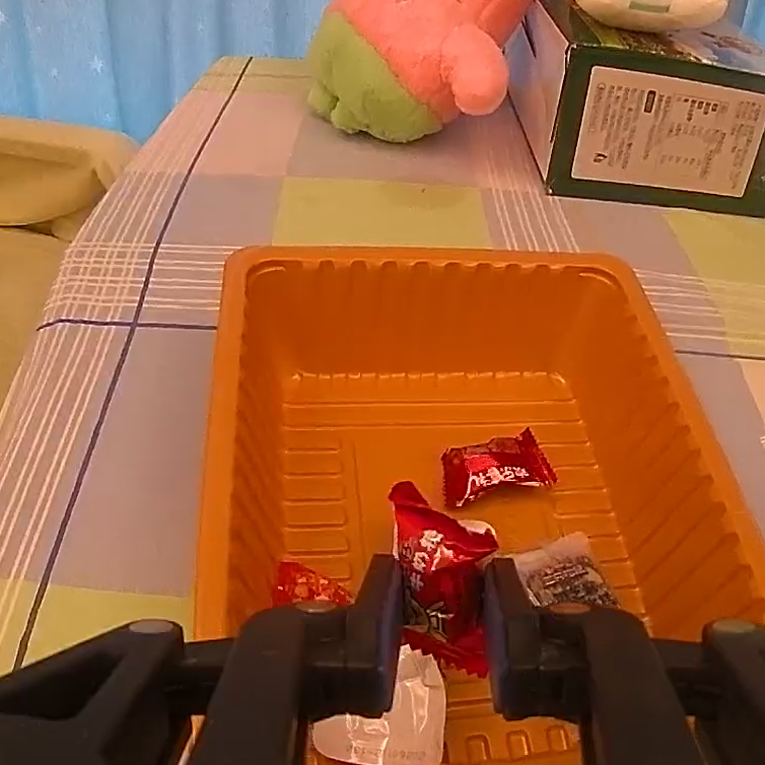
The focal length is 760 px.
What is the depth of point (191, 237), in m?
0.480
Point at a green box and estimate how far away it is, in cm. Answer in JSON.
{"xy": [695, 120], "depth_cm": 53.2}
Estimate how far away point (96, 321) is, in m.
0.414
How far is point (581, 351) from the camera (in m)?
0.412
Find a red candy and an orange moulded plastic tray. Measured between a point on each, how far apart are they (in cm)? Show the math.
Red candy: at (508, 459), depth: about 35.8 cm
Orange moulded plastic tray: at (356, 363), depth: about 40.4 cm
Gap across the image: about 9.1 cm
Depth gap = 40.4 - 35.8 = 4.6 cm
Straight-line distance = sqrt(gap across the image^2 + depth gap^2) = sqrt(9.1^2 + 4.6^2) = 10.2 cm
